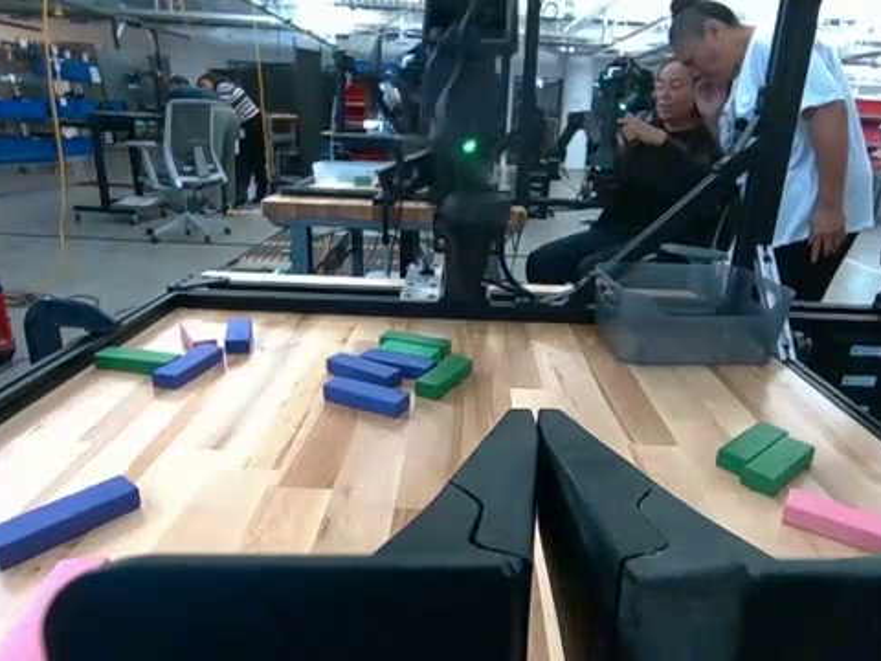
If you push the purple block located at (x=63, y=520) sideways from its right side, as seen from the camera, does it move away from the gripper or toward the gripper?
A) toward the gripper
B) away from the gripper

B)

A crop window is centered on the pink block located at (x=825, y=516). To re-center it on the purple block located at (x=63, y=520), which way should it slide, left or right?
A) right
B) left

B)

